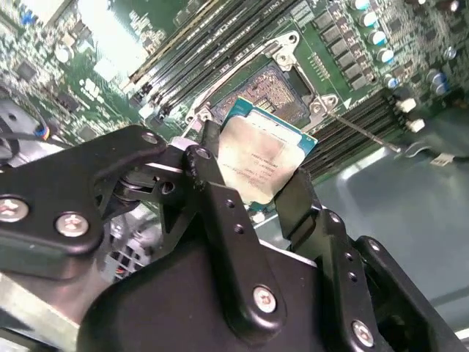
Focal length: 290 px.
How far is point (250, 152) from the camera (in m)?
0.144
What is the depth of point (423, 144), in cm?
22.0
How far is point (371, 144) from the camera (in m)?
0.241
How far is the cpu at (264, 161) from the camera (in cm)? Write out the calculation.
Real size ≈ 4.3 cm
Opposite edges: (219, 135), (290, 176)
Apparent size = √((290 - 219)² + (176 - 135)²) = 82 px
Depth = focal length × real size / apparent size = 290 × 4.3 / 82 = 15.2 cm
